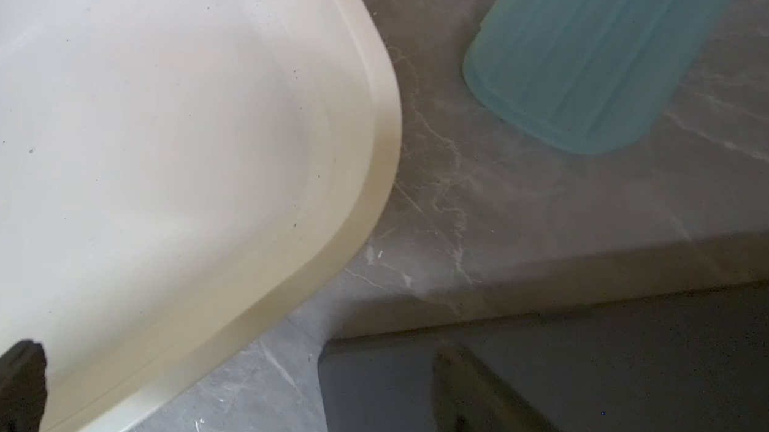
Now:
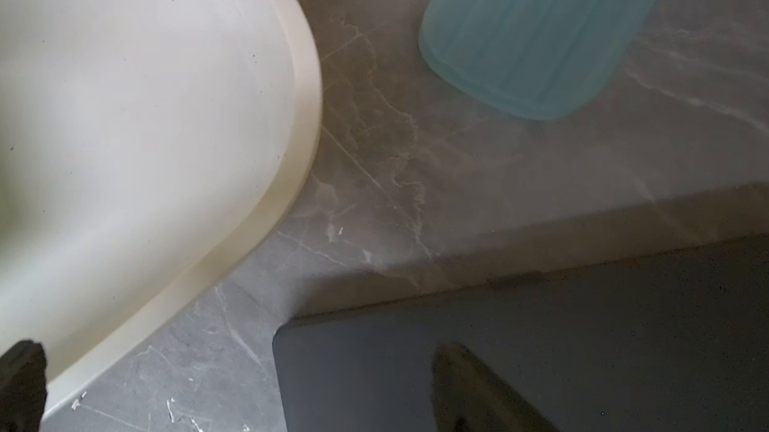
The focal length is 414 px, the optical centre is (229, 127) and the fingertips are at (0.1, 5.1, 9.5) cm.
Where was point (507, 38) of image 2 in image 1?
[551, 71]
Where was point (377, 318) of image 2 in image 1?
[418, 346]
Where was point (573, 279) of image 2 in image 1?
[619, 315]
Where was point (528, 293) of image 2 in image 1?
[576, 327]
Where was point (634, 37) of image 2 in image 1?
[678, 81]
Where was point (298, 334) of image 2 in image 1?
[342, 360]
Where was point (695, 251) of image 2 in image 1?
[728, 291]
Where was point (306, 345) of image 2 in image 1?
[350, 371]
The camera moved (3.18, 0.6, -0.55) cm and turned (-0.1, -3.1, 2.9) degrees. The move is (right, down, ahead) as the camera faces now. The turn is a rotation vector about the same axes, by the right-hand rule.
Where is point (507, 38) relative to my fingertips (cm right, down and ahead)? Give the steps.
Same point in image 1: (551, 71)
Lens distortion: small
With the camera's turn undone = (551, 71) rotated by (0.1, 3.1, -2.9) degrees = (585, 50)
Shift in x = 585 - 507 = 78 px
Pixels from centre = 585 - 229 = 356 px
Depth = (focal length · move right - pixels from centre · move ahead) / shift = (414 · 3.18 - 356 · (-0.55)) / 78 = (1316.52 - (-195.8)) / 78 = 1512.32 / 78 = 19.4 cm
Right of the camera ≈ 13.0 cm
Down from the camera ≈ -3.9 cm
Offset = (right, down, depth) - fingertips = (13.0, -3.9, 19.4) - (0.1, 5.1, 9.5) = (12.9, -9.0, 9.9) cm
Between the fingers? no
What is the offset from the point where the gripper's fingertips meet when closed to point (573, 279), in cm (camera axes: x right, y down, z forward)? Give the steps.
Same point in image 1: (619, 315)
Lens distortion: small
With the camera's turn undone = (619, 315) rotated by (0.1, 3.1, -2.9) degrees = (673, 303)
Shift in x = 673 - 573 = 100 px
Pixels from centre = 673 - 229 = 444 px
Depth = (focal length · move right - pixels from centre · move ahead) / shift = (414 · 3.18 - 444 · (-0.55)) / 100 = (1316.52 - (-244.2)) / 100 = 1560.72 / 100 = 15.6 cm
Right of the camera ≈ 12.9 cm
Down from the camera ≈ 5.3 cm
Offset = (right, down, depth) - fingertips = (12.9, 5.3, 15.6) - (0.1, 5.1, 9.5) = (12.8, 0.2, 6.1) cm
Between the fingers? no
